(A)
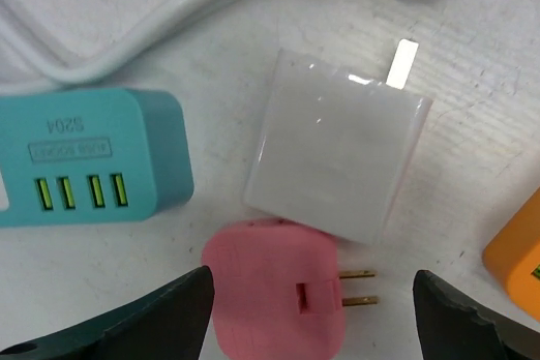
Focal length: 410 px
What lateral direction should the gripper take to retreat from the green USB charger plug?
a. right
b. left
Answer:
a.
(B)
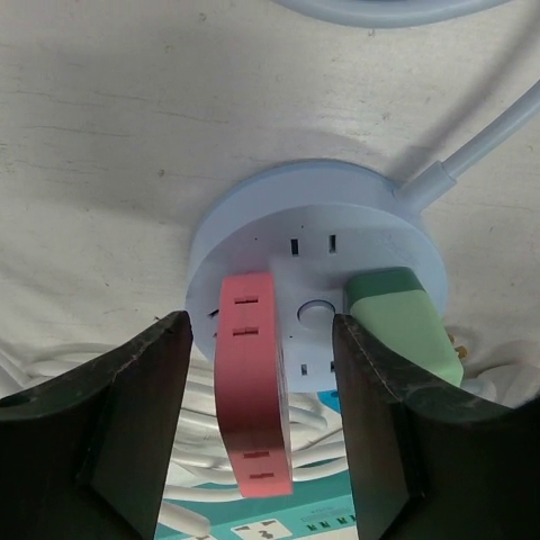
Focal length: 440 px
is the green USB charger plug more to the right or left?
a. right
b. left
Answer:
a.
